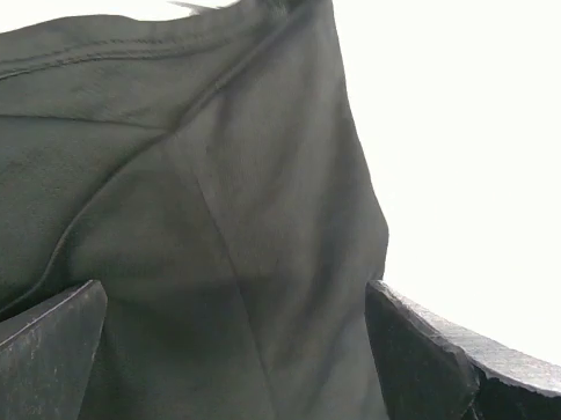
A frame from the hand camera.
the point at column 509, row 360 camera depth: 3.3 inches
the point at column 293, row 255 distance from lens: 7.3 inches
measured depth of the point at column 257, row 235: 6.9 inches
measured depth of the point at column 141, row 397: 6.0 inches
